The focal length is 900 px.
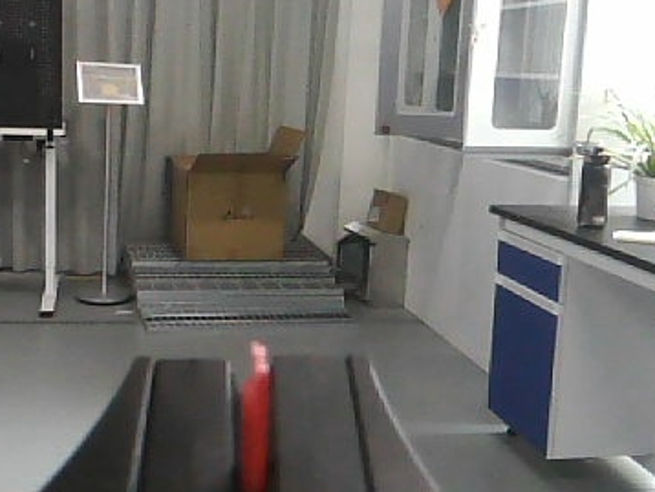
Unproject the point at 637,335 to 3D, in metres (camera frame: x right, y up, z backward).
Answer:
(0.861, -0.247, -2.653)

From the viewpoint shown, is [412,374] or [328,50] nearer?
[412,374]

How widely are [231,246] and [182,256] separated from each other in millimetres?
246

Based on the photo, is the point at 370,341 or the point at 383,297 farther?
the point at 383,297

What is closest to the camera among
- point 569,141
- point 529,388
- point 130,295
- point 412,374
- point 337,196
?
point 529,388

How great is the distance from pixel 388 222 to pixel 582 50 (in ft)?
5.505

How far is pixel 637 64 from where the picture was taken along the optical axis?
2.953 m

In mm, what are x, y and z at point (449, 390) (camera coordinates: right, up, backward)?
(434, -520, -3368)

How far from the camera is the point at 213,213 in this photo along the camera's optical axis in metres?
4.145

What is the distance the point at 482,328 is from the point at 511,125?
105.0 centimetres

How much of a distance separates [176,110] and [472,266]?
178.7 cm

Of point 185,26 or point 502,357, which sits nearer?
point 502,357

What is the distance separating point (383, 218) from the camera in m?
4.419

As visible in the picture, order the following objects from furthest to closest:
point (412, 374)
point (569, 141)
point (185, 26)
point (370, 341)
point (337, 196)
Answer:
point (337, 196)
point (185, 26)
point (370, 341)
point (412, 374)
point (569, 141)

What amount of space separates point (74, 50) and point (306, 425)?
4.527 m

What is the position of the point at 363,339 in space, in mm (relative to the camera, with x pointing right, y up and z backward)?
(146, -393, -3871)

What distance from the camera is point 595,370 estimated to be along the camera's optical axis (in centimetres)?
264.3

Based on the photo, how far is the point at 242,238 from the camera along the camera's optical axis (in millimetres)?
4213

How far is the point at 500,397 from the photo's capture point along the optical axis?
2.939 meters

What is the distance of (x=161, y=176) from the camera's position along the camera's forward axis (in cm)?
462.8

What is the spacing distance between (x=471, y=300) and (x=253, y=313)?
3.118 ft

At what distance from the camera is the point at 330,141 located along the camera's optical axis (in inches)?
188.31

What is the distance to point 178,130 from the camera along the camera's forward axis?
462.4 cm
